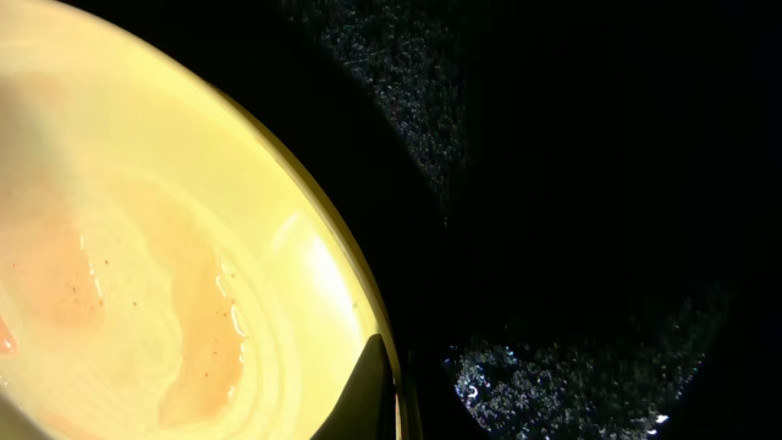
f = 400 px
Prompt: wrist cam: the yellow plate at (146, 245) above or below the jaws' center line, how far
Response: up: 2.0 centimetres

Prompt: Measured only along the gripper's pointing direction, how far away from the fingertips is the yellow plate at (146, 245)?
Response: 2.2 centimetres

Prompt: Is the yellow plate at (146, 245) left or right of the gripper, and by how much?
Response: left: 6.6 centimetres

